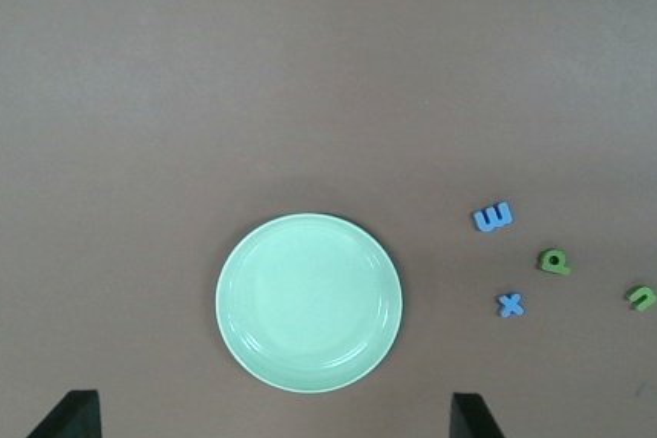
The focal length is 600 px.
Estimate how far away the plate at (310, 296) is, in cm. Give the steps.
Real size ~ 19.9 cm
Opposite edges: (216, 303), (402, 303)
Size in pixels = 402 - 216 = 186 px
Depth = focal length * real size / size in pixels = 600 * 19.9 / 186 = 64.2 cm
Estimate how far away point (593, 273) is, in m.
0.65
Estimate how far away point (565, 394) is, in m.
0.67
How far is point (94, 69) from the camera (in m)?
0.63
